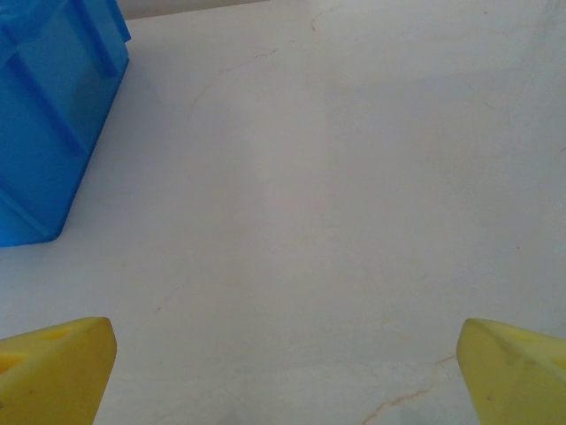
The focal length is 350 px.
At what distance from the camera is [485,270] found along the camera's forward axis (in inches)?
6.35

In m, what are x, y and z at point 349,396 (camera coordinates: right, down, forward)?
(0.027, 0.072, 0.136)

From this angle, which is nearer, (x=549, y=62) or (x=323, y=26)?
(x=549, y=62)

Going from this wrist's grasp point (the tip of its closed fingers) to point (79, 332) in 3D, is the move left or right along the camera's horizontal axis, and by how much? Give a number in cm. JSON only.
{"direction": "left", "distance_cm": 4.9}

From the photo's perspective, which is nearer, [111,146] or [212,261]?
[212,261]

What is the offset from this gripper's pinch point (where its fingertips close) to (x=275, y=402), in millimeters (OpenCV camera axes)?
(-4, 42, 44)

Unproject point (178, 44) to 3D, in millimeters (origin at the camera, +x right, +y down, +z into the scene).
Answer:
(-102, -165, 340)

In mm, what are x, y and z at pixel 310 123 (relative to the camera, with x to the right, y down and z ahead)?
(20, -62, 241)

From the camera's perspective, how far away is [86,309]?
0.570ft

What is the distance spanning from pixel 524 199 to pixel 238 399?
17.3cm

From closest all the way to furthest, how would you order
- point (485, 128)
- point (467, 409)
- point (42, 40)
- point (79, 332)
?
point (79, 332) → point (467, 409) → point (42, 40) → point (485, 128)

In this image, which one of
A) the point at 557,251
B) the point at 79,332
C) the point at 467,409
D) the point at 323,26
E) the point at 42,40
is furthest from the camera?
the point at 323,26

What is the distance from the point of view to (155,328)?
16.3cm

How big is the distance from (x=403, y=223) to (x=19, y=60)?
0.21 m

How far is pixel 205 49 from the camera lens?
328mm

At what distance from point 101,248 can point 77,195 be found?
2.08 inches

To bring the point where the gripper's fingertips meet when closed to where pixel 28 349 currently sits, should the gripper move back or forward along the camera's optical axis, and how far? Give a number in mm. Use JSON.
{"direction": "back", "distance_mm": 21}

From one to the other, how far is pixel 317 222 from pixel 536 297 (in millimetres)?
105

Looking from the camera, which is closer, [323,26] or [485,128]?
[485,128]

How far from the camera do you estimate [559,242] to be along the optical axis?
165mm

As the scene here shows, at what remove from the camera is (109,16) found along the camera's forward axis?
11.19 inches

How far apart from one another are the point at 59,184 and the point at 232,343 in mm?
145

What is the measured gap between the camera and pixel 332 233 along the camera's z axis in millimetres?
184

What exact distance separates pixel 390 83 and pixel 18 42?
0.23 meters

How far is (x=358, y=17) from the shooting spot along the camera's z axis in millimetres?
330

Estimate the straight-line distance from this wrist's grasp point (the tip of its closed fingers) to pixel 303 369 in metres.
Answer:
0.06

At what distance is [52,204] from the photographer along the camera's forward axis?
0.20 metres
